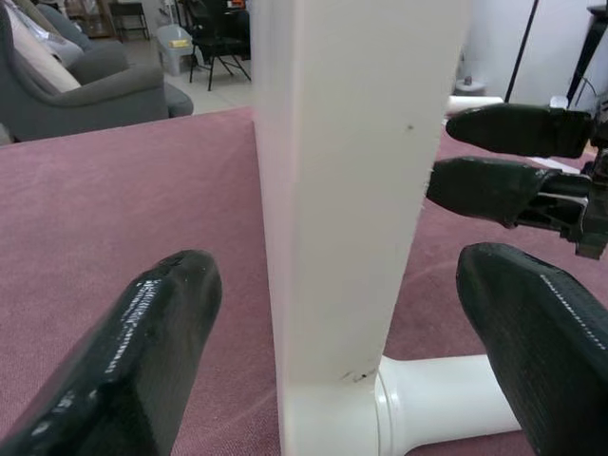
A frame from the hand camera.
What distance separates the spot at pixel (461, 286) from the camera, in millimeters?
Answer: 100 mm.
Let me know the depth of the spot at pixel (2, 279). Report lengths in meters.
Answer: That's 0.348 m.
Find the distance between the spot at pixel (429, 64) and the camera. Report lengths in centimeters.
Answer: Close to 6.8 cm.
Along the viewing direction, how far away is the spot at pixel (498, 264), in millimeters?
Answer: I'd estimate 85 mm.
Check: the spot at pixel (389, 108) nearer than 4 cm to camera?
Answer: nope
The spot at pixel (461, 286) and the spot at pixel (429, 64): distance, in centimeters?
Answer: Approximately 5.7 cm.
